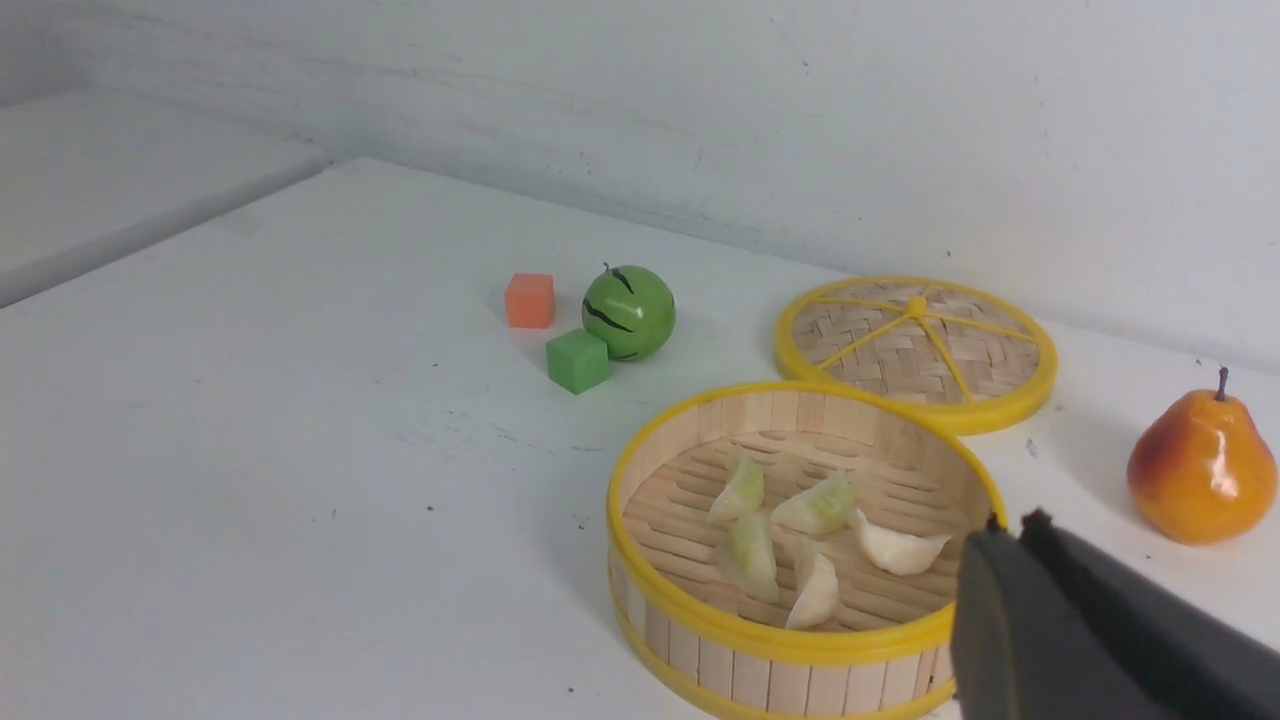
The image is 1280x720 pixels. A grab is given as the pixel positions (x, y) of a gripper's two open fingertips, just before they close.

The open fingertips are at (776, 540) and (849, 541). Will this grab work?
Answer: No

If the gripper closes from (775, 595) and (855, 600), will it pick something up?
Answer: Yes

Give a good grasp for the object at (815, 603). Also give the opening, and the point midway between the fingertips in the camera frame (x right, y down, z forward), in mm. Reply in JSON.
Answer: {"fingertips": [[776, 573], [854, 581]], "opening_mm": 42, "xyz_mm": [85, 110, 496]}

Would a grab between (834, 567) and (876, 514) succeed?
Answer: Yes

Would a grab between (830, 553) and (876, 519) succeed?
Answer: Yes

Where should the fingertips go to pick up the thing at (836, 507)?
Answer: [[831, 553], [878, 511]]

